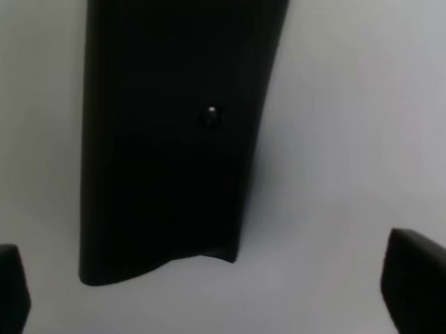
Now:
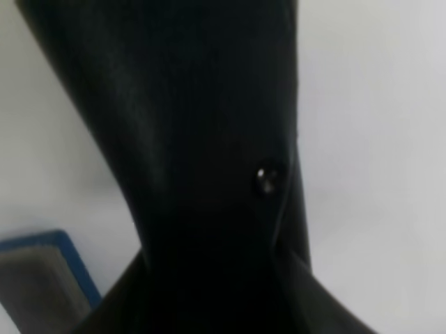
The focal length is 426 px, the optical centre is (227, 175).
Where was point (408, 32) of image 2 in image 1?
[359, 9]
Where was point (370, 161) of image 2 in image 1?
[377, 171]
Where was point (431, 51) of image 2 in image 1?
[398, 22]
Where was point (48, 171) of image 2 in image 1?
[46, 274]
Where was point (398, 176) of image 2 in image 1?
[421, 179]
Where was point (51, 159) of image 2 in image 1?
[43, 262]
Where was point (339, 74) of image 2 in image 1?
[297, 85]
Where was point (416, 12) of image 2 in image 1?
out of view
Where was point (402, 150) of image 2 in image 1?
[412, 148]
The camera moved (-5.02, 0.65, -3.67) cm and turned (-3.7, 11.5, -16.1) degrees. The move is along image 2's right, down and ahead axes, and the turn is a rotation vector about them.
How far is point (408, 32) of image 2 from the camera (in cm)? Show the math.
Match in image 1: (359, 9)
Lens distortion: small
Corrected for the turn = (359, 9) rotated by (3.7, -11.5, 16.1) degrees = (316, 17)
Shift in x = 316 − 408 = -92 px
Pixels from centre = 316 − 227 = 89 px
Depth = (focal length × move right − pixels from centre × move ahead) / shift = (426 × (-5.02) − 89 × (-3.67)) / (-92) = (-2138.52 − (-326.63)) / (-92) = -1811.89 / (-92) = 19.7 cm
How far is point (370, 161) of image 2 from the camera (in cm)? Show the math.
Match in image 1: (377, 171)
Lens distortion: small
Corrected for the turn = (377, 171) rotated by (3.7, -11.5, 16.1) degrees = (286, 173)
Shift in x = 286 − 370 = -84 px
Pixels from centre = 286 − 227 = 59 px
Depth = (focal length × move right − pixels from centre × move ahead) / shift = (426 × (-5.02) − 59 × (-3.67)) / (-84) = (-2138.52 − (-216.53)) / (-84) = -1921.99 / (-84) = 22.9 cm
